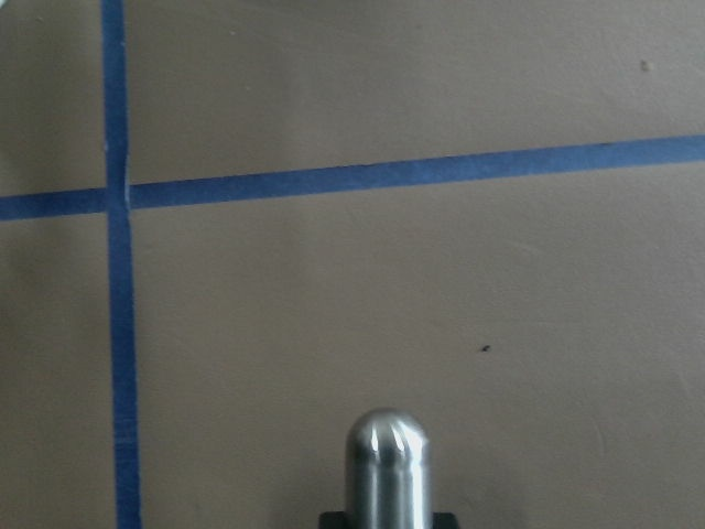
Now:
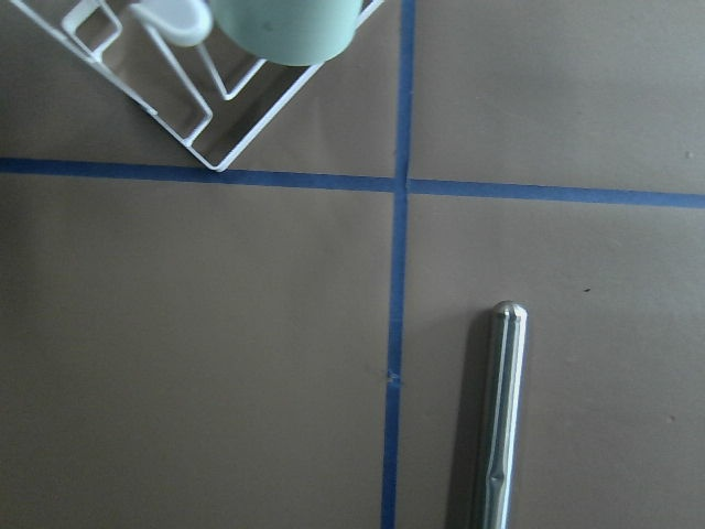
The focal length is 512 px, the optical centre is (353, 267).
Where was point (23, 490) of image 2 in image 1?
out of view
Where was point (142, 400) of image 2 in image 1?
out of view
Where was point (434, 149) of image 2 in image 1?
[169, 129]
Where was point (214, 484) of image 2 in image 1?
out of view
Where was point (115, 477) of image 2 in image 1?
out of view
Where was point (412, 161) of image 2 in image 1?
[133, 155]
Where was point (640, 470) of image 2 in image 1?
out of view
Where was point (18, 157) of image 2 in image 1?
out of view
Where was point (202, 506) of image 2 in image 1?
out of view
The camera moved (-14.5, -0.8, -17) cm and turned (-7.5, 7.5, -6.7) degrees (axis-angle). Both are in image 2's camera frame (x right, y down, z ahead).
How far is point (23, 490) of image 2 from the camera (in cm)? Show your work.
In image 1: out of view, so can't triangulate
Depth by eye ≈ 34.4 cm
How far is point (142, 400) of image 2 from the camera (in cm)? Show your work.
In image 1: out of view, so can't triangulate
Depth by eye ≈ 34.6 cm
